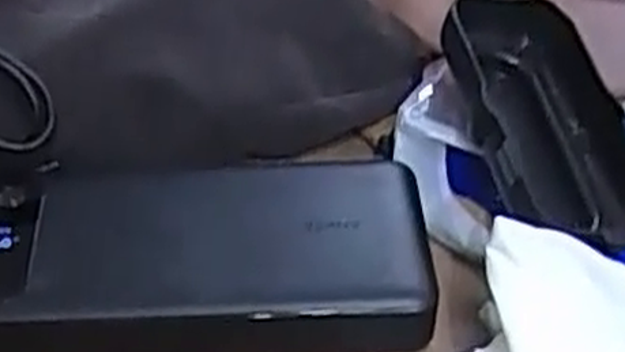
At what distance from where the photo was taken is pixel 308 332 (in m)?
0.338

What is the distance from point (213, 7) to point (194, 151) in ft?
0.179

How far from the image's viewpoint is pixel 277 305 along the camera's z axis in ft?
1.094

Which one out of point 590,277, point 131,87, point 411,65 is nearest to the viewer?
point 590,277

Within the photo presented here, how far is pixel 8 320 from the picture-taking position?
327 millimetres

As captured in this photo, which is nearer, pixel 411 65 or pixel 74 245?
pixel 74 245

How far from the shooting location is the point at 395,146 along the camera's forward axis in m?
0.397

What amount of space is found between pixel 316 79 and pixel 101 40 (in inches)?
3.25

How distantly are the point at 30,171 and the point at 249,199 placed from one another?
7.6cm

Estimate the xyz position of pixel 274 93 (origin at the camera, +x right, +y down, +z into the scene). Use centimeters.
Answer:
(-1.4, -3.1, 40.3)

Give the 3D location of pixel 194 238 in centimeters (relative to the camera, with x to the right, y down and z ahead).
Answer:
(-3.8, 2.0, 34.9)

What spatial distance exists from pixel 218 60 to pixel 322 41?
45 millimetres

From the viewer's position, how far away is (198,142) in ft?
1.247

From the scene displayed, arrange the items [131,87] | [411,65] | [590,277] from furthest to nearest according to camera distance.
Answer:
[411,65] → [131,87] → [590,277]

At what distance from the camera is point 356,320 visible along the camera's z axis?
336 mm

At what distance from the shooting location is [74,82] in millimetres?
377

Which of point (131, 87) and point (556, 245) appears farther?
point (131, 87)

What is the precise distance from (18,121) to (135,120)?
4.1 centimetres

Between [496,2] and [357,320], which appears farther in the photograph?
[496,2]

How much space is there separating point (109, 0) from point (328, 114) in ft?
0.305

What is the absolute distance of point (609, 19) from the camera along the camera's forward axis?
0.413 meters

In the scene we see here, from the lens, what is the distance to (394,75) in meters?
0.428

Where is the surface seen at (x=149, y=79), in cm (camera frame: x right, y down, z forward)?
(-5.8, -3.4, 38.5)
